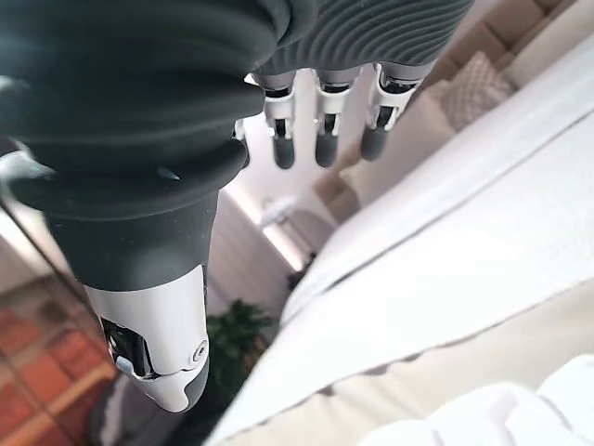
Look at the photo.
Operator: From where this photo was taken, how far away is the spot at (580, 157), in mm? Format: JSON
Robot: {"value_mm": 436}
Operator: From where this photo was taken, how far away is the spot at (77, 73), in mm? Format: JSON
Robot: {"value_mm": 43}
Operator: From where this photo was taken, how far away is the spot at (564, 203), in mm? Format: JSON
Robot: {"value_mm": 376}
Operator: From where this photo was taken, how far away is the spot at (502, 325), in mm? Format: JSON
Robot: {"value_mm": 291}
